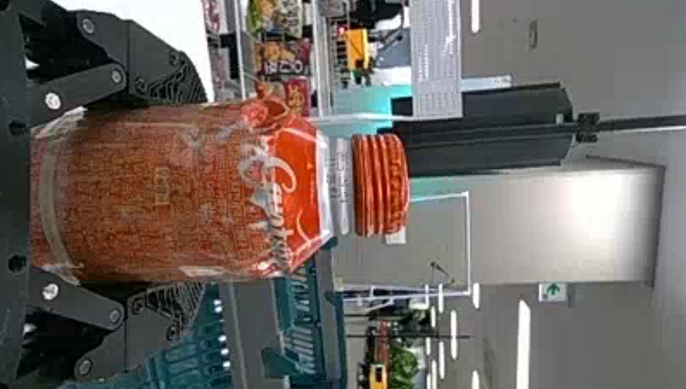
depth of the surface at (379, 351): 780 centimeters
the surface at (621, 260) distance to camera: 223 centimeters
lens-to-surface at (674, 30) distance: 208 centimeters
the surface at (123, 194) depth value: 14 centimeters
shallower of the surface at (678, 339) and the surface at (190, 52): The surface at (190, 52)
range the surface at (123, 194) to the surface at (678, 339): 287 centimeters
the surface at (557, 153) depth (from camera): 154 centimeters
